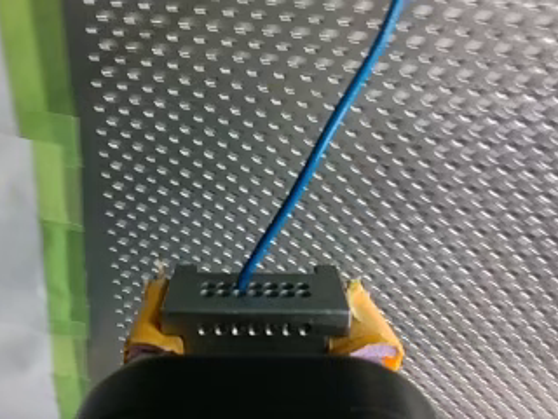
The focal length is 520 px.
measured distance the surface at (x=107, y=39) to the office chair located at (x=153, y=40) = Not in this picture.
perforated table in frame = Yes.
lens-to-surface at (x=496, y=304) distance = 0.496 m.
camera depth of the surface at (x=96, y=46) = 0.387 m.
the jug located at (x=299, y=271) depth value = No jug in this image.
